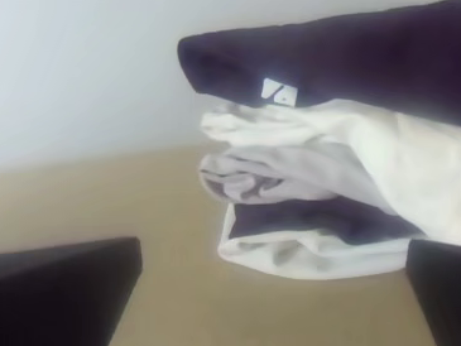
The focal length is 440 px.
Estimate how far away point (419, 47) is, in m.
0.28
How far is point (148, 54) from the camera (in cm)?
70.6
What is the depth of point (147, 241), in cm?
36.9
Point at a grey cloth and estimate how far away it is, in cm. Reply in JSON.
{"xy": [258, 174], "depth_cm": 32.3}
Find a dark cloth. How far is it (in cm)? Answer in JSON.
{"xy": [460, 61], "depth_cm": 25.8}
